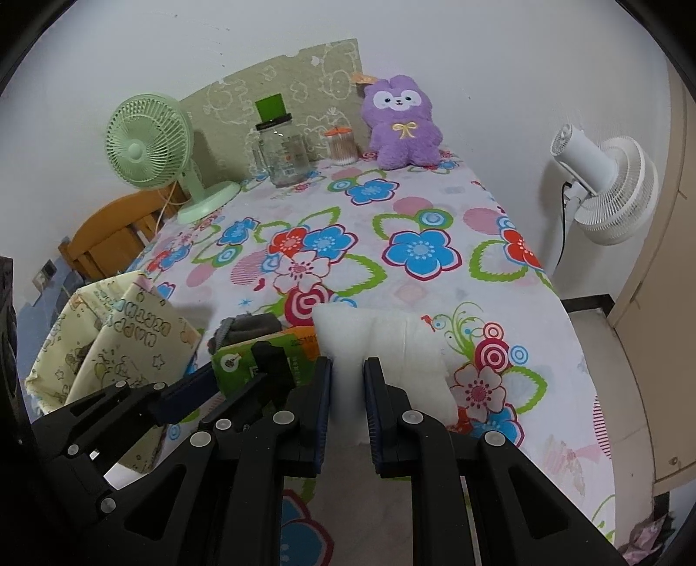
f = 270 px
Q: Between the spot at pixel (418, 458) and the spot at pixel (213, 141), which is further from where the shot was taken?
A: the spot at pixel (213, 141)
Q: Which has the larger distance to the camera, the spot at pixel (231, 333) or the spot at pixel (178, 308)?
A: the spot at pixel (178, 308)
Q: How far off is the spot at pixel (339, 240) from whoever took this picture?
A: 31.2 cm
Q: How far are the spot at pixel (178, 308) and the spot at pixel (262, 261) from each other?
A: 12.7 cm
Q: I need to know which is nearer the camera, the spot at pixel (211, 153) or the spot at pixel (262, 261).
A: the spot at pixel (262, 261)
